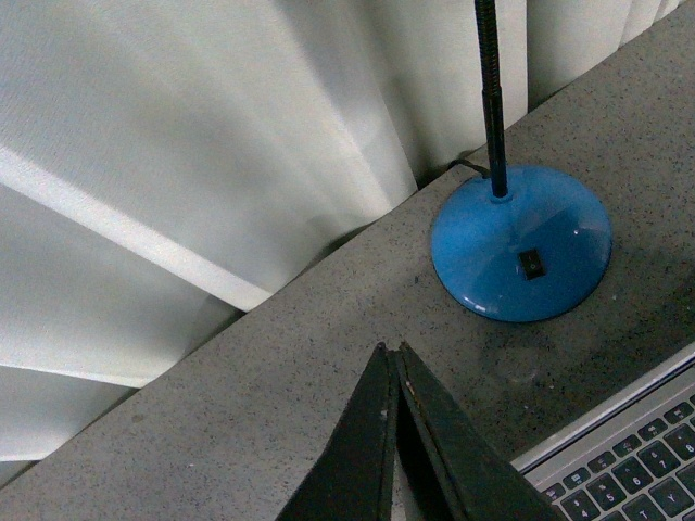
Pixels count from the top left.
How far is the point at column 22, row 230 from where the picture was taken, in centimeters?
That's 28 centimeters.
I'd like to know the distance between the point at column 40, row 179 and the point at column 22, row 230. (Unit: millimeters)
It's about 69 millimeters.
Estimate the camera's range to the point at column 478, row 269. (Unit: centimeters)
The camera is 35 centimeters from the point at column 478, row 269.
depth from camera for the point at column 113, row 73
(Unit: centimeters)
About 24 centimeters from the camera.
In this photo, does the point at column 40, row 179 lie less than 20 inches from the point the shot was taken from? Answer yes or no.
yes
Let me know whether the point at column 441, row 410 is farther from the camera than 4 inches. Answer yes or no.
no
